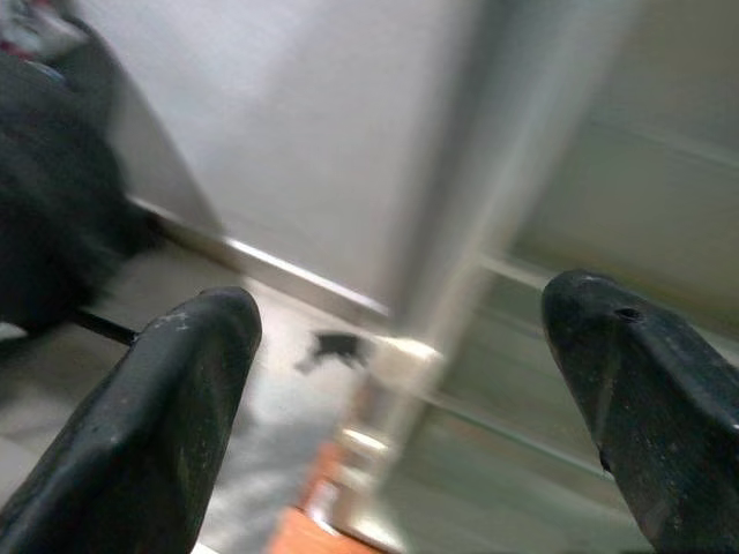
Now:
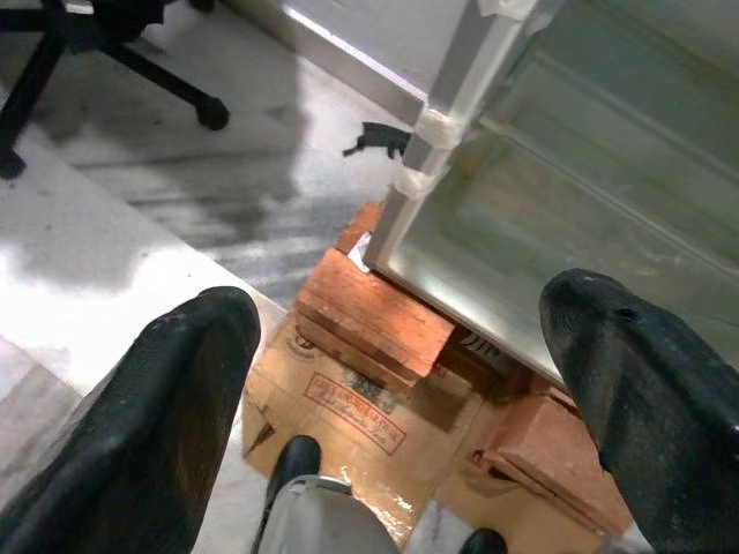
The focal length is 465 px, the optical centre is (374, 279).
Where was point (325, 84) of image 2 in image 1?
[275, 301]
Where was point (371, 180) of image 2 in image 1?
[330, 395]
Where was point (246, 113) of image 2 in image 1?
hidden
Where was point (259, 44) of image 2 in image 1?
[206, 270]
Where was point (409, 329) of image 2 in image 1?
out of view
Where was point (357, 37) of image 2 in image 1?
[301, 258]
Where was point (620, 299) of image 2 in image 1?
on the gripper
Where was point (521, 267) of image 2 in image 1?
[501, 504]
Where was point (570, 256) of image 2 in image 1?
[550, 498]
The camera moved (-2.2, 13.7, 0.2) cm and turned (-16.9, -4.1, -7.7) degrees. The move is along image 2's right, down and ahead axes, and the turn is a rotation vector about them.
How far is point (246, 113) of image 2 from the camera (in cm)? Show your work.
Same point in image 1: hidden, so can't triangulate
Estimated depth ≈ 87.9 cm
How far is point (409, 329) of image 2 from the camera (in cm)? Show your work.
Same point in image 1: out of view, so can't triangulate
Estimated depth ≈ 61.0 cm
